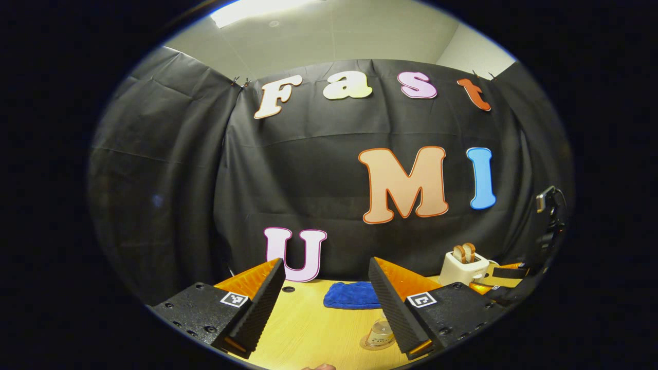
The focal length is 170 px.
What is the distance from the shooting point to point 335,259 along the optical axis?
2.084ft

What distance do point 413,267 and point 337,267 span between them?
33.3 centimetres

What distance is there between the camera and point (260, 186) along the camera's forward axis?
2.343 feet

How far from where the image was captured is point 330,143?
0.645 metres

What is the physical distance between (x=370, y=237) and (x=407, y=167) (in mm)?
341

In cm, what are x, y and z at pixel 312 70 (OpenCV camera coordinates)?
(-9.5, -74.9, 69.7)

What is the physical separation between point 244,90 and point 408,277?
1.209 m

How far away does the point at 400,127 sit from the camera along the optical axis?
1.948 feet

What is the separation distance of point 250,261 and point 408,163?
3.004 feet

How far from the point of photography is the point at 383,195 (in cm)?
58.9

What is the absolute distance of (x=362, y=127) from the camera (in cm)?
62.5

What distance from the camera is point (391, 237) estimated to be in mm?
589

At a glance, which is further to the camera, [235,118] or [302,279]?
[235,118]

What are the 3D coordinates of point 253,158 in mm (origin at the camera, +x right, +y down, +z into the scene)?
(-374, -164, 731)

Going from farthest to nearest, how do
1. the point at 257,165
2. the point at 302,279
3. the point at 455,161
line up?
the point at 257,165 → the point at 302,279 → the point at 455,161

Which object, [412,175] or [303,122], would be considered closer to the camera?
[412,175]

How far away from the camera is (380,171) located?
592 mm
